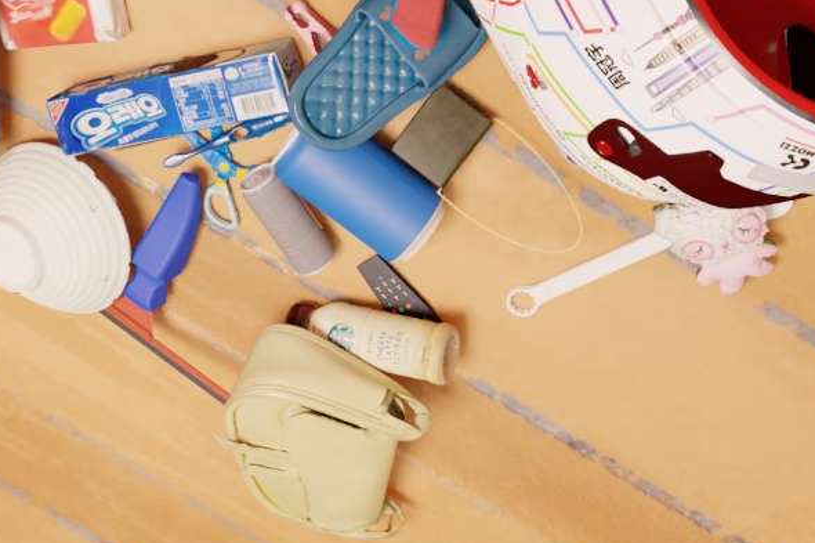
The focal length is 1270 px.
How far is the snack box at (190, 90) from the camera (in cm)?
111.8
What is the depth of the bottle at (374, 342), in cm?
118.1
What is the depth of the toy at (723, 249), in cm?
107.6
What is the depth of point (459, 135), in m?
1.079
